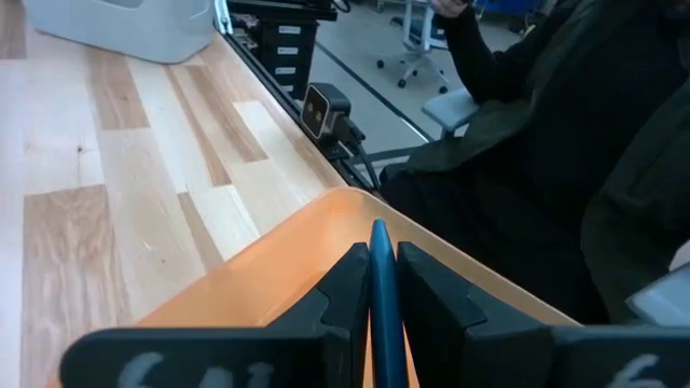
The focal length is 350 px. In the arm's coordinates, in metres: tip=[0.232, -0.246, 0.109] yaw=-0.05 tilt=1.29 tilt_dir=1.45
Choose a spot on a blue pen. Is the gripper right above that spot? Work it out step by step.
Blue pen: at (380, 282)
Going straight down, the gripper lands at: (380, 258)
Offset right in the picture ~ -0.003 m
Offset up in the picture ~ -0.015 m
Picture right, in the arm's axes = (cos(yaw), sin(yaw)) = (cos(-0.05), sin(-0.05)) = (0.999, -0.050)
Picture up, in the arm's axes = (-sin(yaw), cos(yaw)) = (0.050, 0.999)
Move = offset right * picture right + offset up * picture up = -0.003 * (0.999, -0.050) + (-0.015) * (0.050, 0.999) = (-0.004, -0.015) m
Goal = tip + move = (0.232, -0.246) + (-0.004, -0.015) = (0.228, -0.261) m
Distance to move = sqrt((-0.004)**2 + (-0.015)**2) = 0.016 m
Lined up (within 0.02 m)? 0.016 < 0.02, so yes
